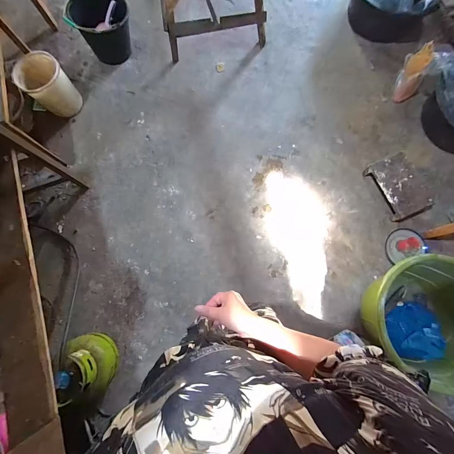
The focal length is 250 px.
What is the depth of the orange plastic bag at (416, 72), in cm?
137.5
